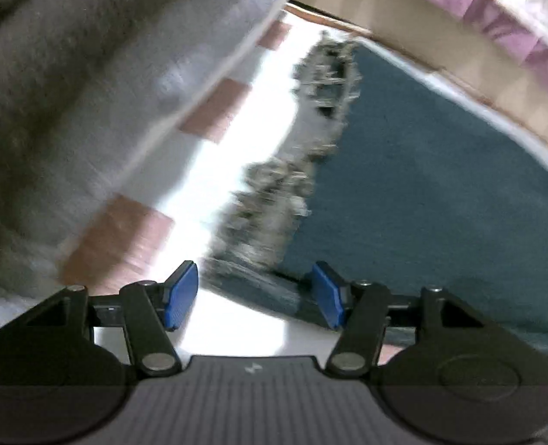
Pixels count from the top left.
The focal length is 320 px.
**Ranking the point at <185, 24> and the point at <323, 408> by distance from the camera, which comes out farther?**
The point at <185, 24>

**Between the point at <457, 181> and the point at <323, 408>, what's the distance?**
24.3 centimetres

**From where this photo was taken, how far away is the point at <498, 58>?**
30.0 centimetres

**Need the camera-distance difference: the point at <457, 181> minus the point at <18, 414>.**
20.1 centimetres

**Is the point at <463, 356> farther from the camera than the point at <149, 133>, or is it the other way around?**
The point at <149, 133>

**How far from the point at <498, 58> is the point at <18, 414>?**
48.5 centimetres

